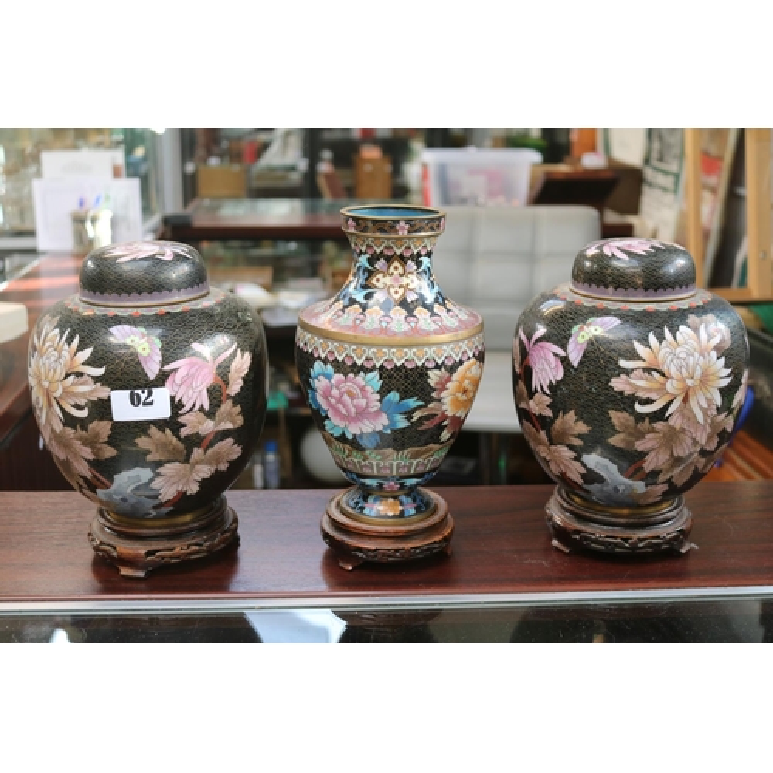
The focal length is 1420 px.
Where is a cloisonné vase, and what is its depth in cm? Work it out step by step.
Pixel: (388, 384)
Endpoints: (385, 560), (391, 204)
Size in pixels = √((391 - 385)² + (560 - 204)²) = 356 px
Actual size ≈ 24.7 cm
Depth = focal length · actual size / size in pixels = 1420 · 24.7 / 356 = 98.5 cm
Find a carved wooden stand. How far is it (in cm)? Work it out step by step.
Pixel: (163, 538)
Endpoints: (91, 546), (237, 527)
Size in pixels = √((237 - 91)² + (546 - 527)²) = 147 px
Actual size ≈ 10.7 cm
Depth = focal length · actual size / size in pixels = 1420 · 10.7 / 147 = 103.4 cm
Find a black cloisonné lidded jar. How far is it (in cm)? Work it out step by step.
Pixel: (152, 399)
Endpoints: (136, 241), (164, 563)
Size in pixels = √((164 - 136)² + (563 - 241)²) = 323 px
Actual size ≈ 22.3 cm
Depth = focal length · actual size / size in pixels = 1420 · 22.3 / 323 = 98.0 cm
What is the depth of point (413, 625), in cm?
103.1
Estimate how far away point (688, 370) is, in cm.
97.3
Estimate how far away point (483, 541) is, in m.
1.098
